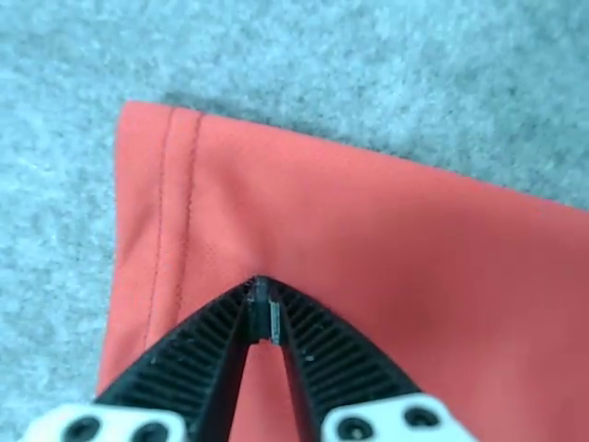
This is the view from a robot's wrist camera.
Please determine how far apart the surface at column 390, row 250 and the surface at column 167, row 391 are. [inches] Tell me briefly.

About 2.9 inches.

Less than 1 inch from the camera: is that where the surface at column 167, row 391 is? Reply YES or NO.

NO

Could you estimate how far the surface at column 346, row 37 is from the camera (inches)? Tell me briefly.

Close to 4.6 inches.

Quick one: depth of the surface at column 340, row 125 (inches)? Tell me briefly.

Maybe 4.9 inches.

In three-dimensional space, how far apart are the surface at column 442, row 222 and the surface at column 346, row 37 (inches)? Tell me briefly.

Close to 2.3 inches.

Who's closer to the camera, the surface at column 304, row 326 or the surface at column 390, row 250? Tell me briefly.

The surface at column 304, row 326 is in front.

